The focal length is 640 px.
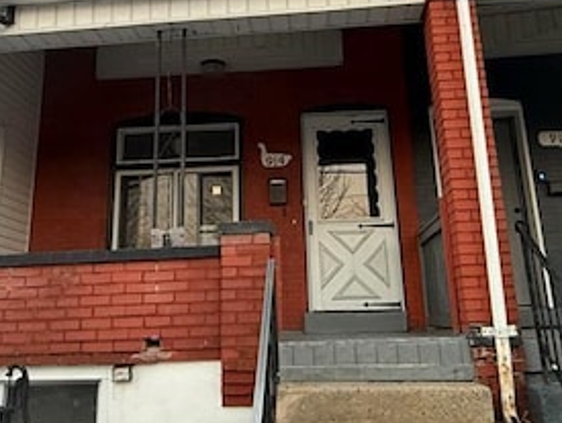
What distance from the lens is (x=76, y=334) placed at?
16.4 feet

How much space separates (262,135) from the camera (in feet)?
25.6

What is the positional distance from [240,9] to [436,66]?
173cm

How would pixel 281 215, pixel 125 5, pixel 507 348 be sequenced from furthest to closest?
pixel 281 215 → pixel 125 5 → pixel 507 348

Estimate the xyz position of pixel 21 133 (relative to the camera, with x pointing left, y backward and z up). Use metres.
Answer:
(3.19, -7.62, 0.97)

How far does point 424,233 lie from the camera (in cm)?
700

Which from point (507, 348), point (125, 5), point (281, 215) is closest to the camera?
point (507, 348)

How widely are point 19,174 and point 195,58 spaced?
2571mm

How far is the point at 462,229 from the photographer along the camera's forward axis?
4836mm

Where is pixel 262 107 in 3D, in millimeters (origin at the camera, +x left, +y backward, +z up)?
(234, -7848, 1324)

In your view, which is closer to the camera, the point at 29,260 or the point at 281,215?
the point at 29,260

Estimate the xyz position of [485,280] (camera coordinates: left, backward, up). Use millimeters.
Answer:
(-1448, -4748, -460)

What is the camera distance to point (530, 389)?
4561 mm

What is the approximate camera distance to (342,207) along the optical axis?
7676 millimetres

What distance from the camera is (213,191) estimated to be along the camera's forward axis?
26.2 feet

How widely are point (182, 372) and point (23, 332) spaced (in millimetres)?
1305

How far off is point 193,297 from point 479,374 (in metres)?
2.07

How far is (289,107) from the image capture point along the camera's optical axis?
7812mm

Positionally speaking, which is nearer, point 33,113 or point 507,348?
point 507,348

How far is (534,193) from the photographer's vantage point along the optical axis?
23.6 feet

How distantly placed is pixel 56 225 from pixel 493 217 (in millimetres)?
5366

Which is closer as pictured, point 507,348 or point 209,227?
point 507,348

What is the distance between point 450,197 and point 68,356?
3127 mm
